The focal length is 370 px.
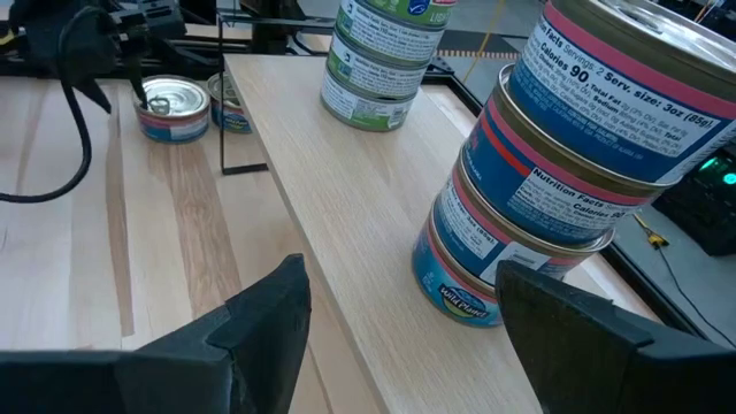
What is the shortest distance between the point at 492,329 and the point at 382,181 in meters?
0.131

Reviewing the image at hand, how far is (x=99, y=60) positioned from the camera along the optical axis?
31.4cm

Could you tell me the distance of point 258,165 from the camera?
0.466m

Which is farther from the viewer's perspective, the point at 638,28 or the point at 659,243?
the point at 659,243

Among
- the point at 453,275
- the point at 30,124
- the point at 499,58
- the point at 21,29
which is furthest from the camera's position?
the point at 499,58

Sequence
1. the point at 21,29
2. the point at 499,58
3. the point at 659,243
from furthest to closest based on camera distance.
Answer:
the point at 499,58 > the point at 659,243 > the point at 21,29

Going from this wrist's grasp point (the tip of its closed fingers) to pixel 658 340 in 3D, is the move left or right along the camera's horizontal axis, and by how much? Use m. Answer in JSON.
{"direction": "right", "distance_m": 0.036}

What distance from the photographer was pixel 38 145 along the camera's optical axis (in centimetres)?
39.5

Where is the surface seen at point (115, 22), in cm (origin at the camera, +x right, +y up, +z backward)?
(-22.9, 16.6, -32.8)

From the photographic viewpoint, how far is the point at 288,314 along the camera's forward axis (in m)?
0.081

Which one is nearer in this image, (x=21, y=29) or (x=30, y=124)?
(x=21, y=29)

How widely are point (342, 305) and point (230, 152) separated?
33.3 centimetres

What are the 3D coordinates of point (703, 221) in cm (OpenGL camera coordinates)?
(198.4, -6.9, -222.6)

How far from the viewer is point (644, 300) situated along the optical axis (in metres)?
0.498

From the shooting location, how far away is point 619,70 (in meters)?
0.114

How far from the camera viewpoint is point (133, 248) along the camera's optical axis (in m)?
0.348

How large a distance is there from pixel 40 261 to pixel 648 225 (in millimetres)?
2707

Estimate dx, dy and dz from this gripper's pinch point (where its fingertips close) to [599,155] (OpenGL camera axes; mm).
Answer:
(68, 37, -20)

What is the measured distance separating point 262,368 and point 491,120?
0.438 ft

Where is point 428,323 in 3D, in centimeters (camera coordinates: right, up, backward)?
(3.2, -6.6, -21.5)

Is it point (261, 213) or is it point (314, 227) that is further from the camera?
point (261, 213)

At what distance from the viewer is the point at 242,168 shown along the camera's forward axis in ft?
1.494

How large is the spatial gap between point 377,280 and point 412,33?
0.176 metres

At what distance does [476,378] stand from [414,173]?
0.163 metres

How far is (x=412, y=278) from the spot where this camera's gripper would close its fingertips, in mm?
128

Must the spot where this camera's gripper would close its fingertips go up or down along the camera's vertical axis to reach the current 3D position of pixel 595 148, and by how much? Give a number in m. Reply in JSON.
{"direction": "up", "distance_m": 0.040}

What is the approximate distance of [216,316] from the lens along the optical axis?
0.068 m
